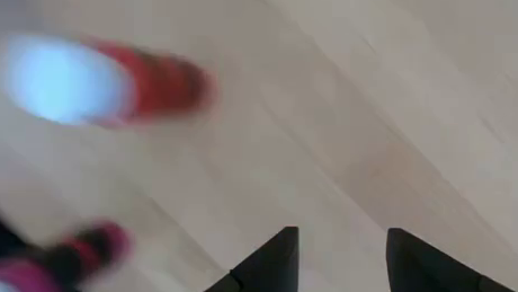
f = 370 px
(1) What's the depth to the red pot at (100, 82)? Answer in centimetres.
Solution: Its depth is about 12.8 centimeters.
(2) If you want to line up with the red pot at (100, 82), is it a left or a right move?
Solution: Left!
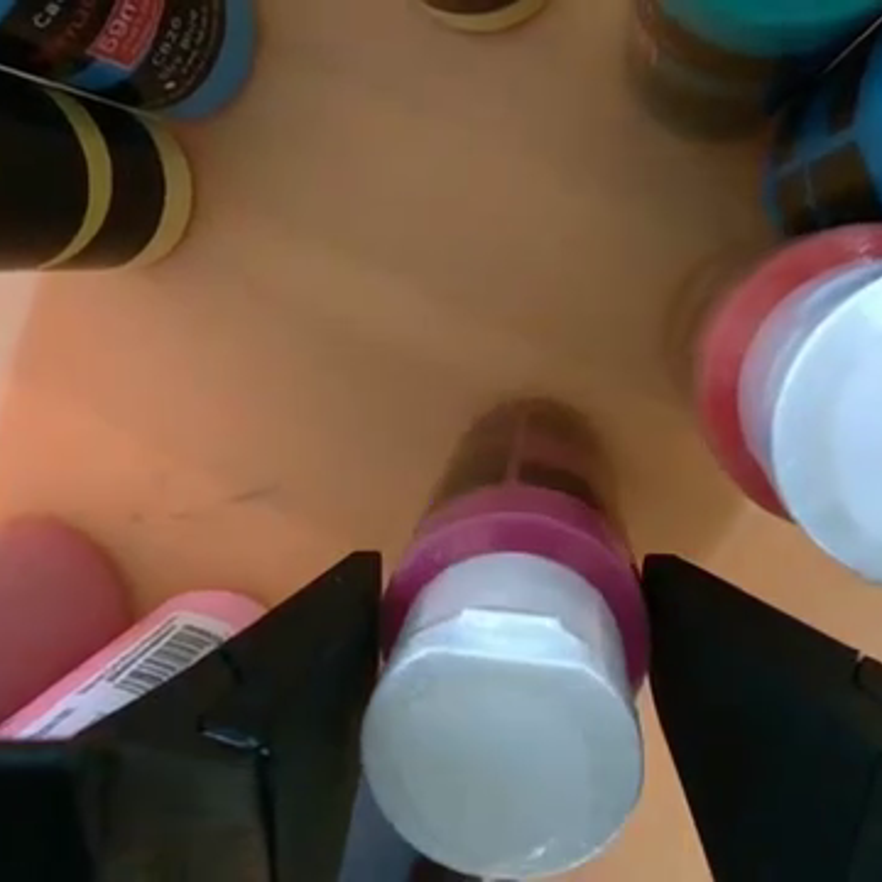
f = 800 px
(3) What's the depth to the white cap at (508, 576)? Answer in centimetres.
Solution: Its depth is about 8.3 centimeters.
